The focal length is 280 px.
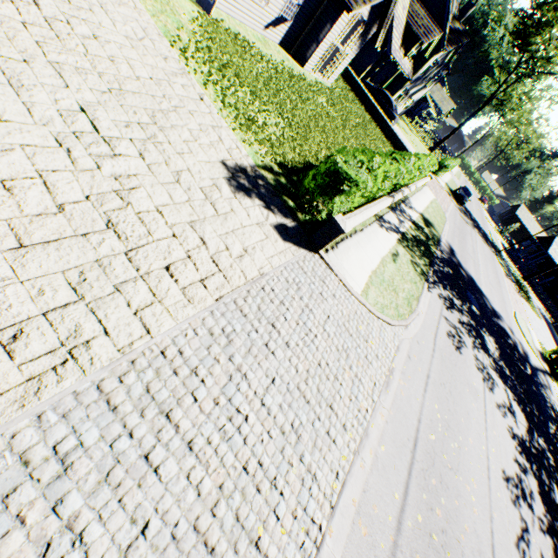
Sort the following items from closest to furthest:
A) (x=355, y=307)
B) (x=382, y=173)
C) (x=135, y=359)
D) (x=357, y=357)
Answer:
1. (x=135, y=359)
2. (x=357, y=357)
3. (x=355, y=307)
4. (x=382, y=173)

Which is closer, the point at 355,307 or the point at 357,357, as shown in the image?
the point at 357,357

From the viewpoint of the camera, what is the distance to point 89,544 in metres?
2.26

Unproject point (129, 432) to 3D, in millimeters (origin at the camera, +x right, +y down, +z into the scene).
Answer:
(-1494, 1529, 2787)

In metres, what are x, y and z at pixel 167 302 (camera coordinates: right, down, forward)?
(-1.49, 0.32, 3.74)

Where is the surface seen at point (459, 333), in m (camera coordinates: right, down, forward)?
(7.09, 2.15, 10.98)

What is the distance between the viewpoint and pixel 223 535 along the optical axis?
2830mm

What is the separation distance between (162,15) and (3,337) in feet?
30.5

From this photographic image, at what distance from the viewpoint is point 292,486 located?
3568 millimetres

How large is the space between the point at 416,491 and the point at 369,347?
8.69 ft

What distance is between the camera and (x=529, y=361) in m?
17.0

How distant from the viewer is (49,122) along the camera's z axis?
12.7 ft

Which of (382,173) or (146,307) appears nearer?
(146,307)

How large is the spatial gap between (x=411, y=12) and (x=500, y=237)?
171ft

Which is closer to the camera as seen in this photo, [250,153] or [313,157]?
[250,153]

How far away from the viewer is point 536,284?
144 ft

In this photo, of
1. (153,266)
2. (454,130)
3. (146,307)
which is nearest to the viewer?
(146,307)

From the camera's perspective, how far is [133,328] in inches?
130

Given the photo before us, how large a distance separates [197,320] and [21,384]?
6.09ft

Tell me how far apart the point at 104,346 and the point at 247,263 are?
2649 millimetres

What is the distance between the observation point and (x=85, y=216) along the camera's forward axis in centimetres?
358

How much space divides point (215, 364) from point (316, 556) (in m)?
2.60

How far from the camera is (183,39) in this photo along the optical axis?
305 inches
